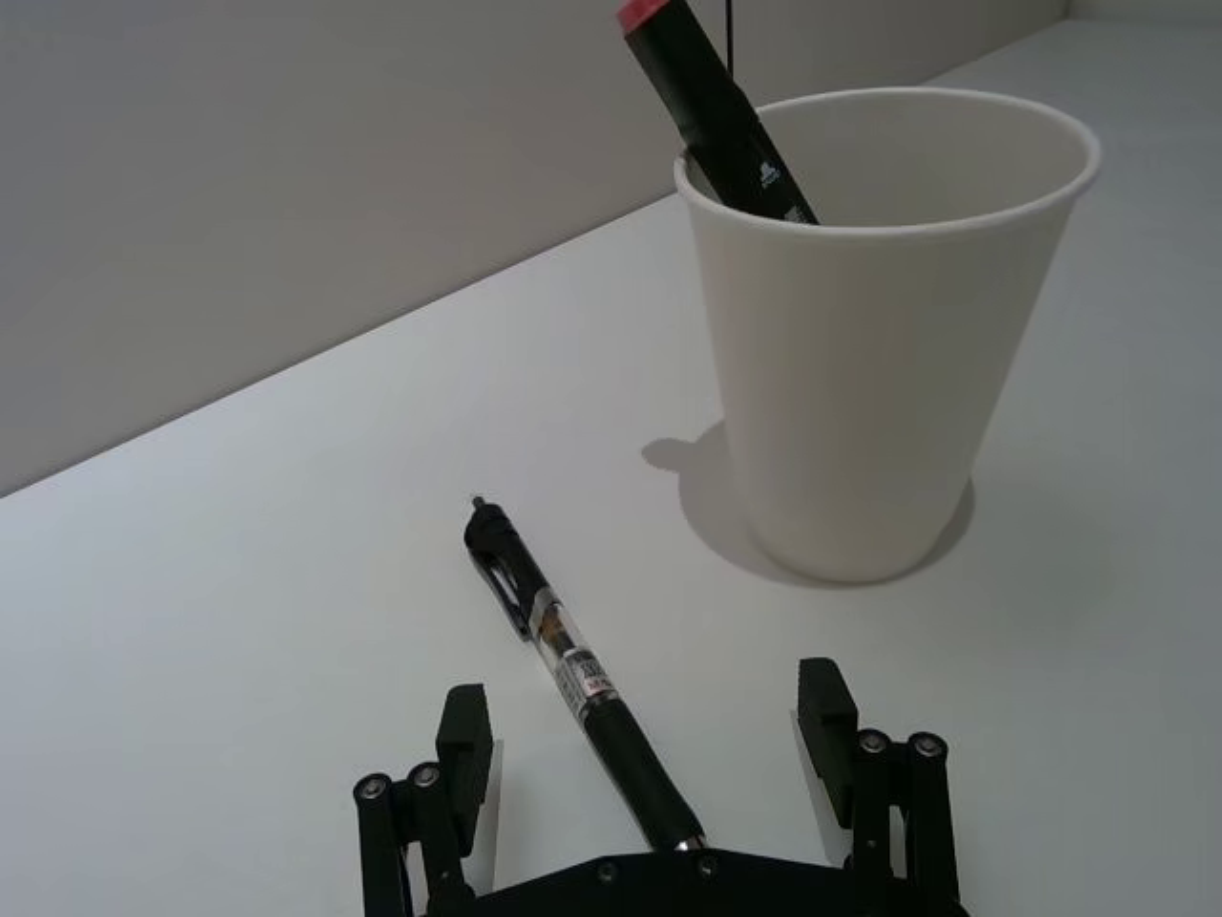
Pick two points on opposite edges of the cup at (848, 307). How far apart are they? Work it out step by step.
Physical size ≈ 8.4 cm
Opposite edges: (696, 244), (1008, 374)
Apparent size = sqrt((1008 - 696)^2 + (374 - 244)^2) = 338 px
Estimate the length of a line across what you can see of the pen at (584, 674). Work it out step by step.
Physical size ≈ 1.4 cm
Opposite edges: (560, 690), (601, 664)
Apparent size = sqrt((601 - 560)^2 + (690 - 664)^2) = 49 px
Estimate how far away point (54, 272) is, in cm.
27.4
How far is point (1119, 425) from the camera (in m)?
0.280
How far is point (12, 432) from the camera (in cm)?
29.4
